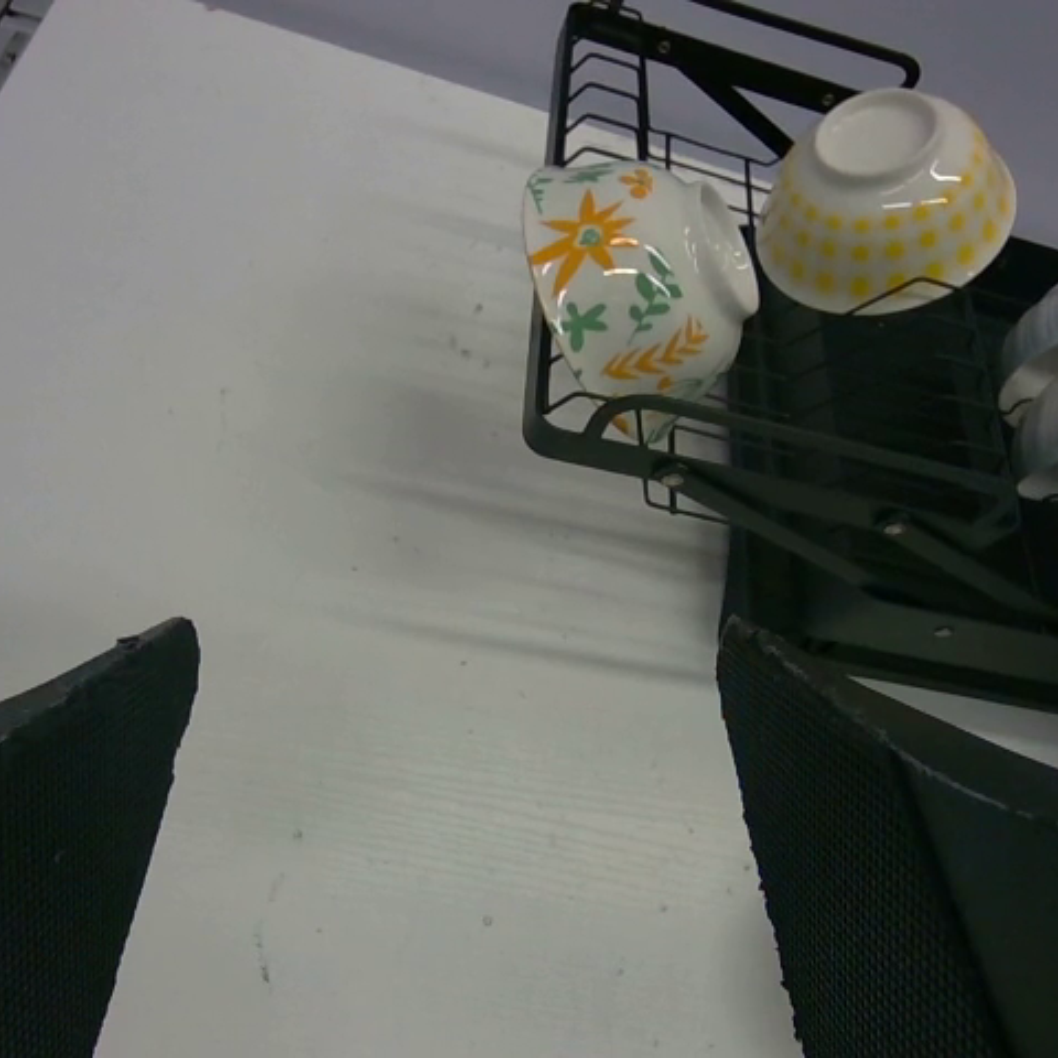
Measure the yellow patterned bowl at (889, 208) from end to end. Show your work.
Actual span ~ 10.0 cm
Opposite edges: (806, 135), (957, 286)
Span in the image = sqrt((957 - 806)**2 + (286 - 135)**2) = 214 px
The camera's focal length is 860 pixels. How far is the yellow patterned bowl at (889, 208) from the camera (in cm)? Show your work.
Depth = focal length * actual span / span in the image = 860 * 10.0 / 214 = 40.2 cm
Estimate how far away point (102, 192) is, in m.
0.501
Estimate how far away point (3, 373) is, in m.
0.438
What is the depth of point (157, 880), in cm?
35.8
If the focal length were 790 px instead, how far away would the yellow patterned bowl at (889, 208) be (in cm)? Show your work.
Depth = focal length * actual span / span in the image = 790 * 10.0 / 214 = 36.9 cm
